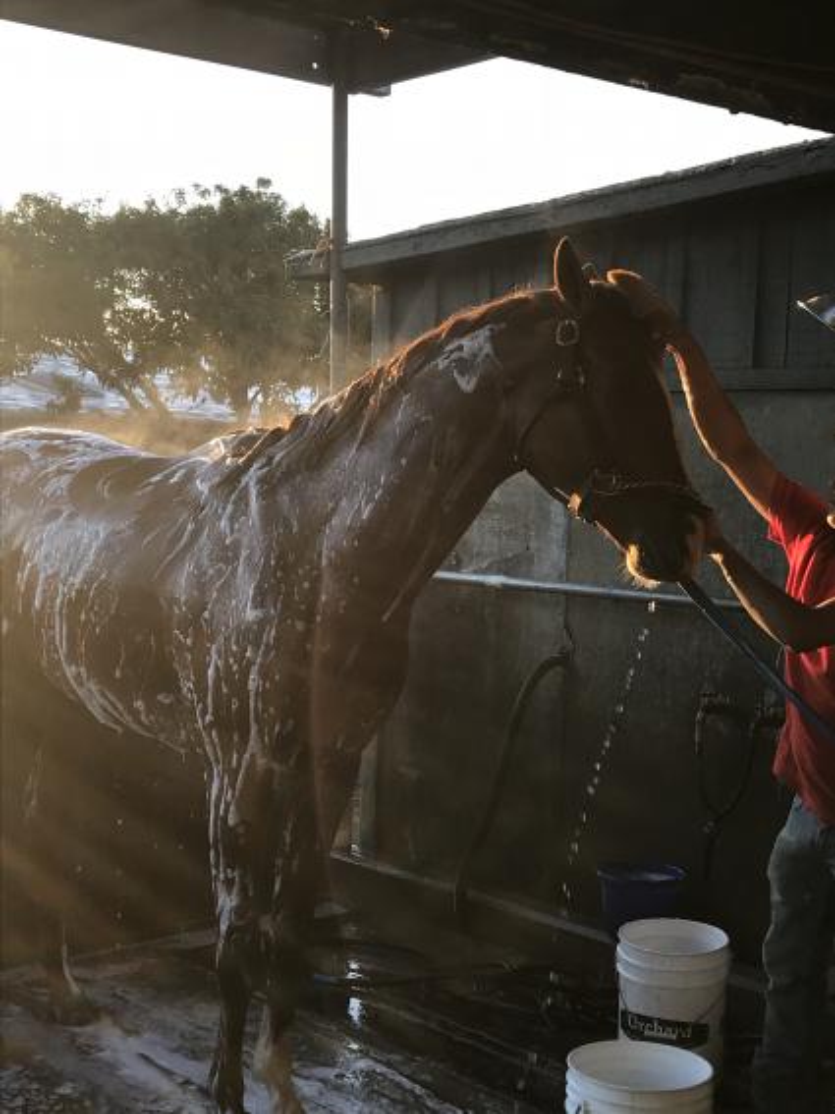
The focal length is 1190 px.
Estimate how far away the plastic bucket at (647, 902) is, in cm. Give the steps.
Edges: (598, 897), (683, 897)
Physical size ≈ 30.8 cm
Size in the image = 683 − 598 = 85 px
Depth = focal length × physical size ÷ size in the image = 1190 × 30.8 ÷ 85 = 431.2 cm
